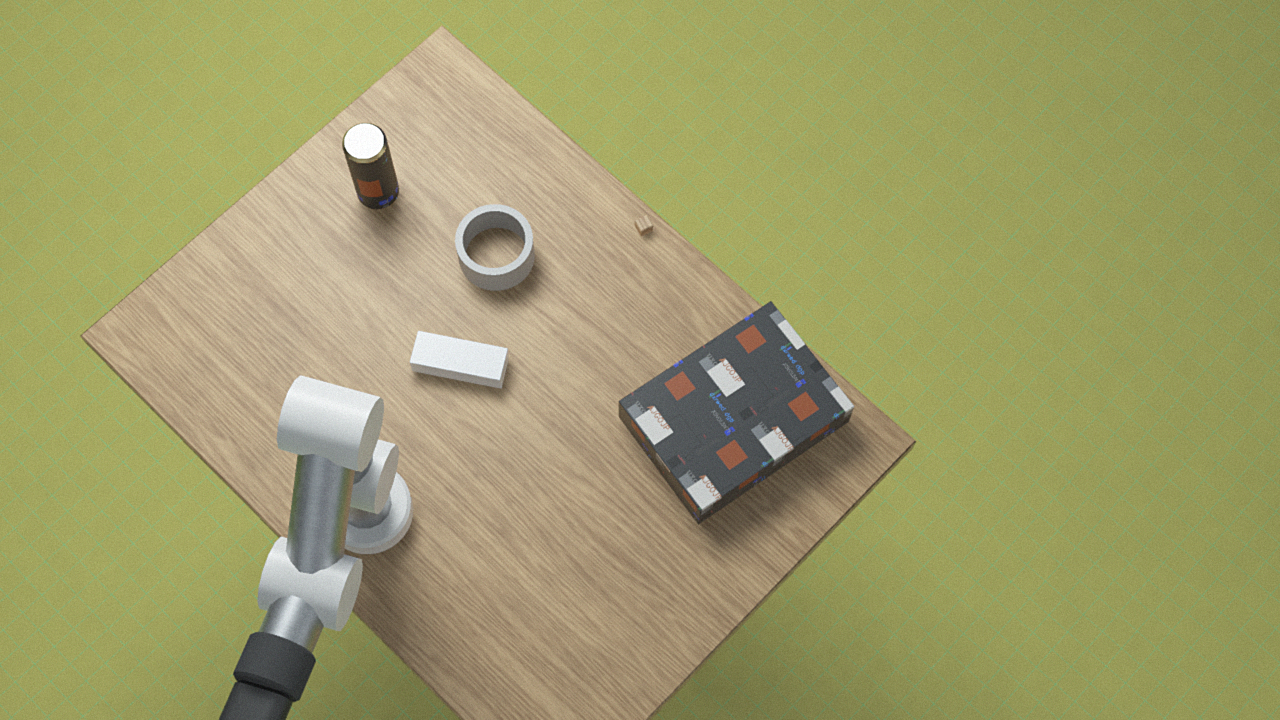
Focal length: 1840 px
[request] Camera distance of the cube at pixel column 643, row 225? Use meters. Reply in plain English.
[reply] The distance between the lens and the cube at pixel column 643, row 225 is 2.3 meters.
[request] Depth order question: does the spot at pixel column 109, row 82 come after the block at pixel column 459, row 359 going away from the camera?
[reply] Yes.
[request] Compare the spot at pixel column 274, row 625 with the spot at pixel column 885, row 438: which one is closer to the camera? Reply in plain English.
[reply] The nearer to the camera, of the spot at pixel column 274, row 625 and the spot at pixel column 885, row 438, is the spot at pixel column 274, row 625.
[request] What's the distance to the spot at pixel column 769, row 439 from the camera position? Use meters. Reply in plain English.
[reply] The depth of the spot at pixel column 769, row 439 is 2.1 meters.
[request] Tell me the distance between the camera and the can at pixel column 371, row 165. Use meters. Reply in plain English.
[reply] The range from the camera to the can at pixel column 371, row 165 is 2.2 meters.
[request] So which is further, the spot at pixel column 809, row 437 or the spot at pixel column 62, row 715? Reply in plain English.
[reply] Measured from the camera, the farther of the spot at pixel column 809, row 437 and the spot at pixel column 62, row 715 is the spot at pixel column 62, row 715.
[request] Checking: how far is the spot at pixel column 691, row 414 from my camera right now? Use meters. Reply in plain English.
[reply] The estimated depth of the spot at pixel column 691, row 414 from the camera is 2.1 meters.
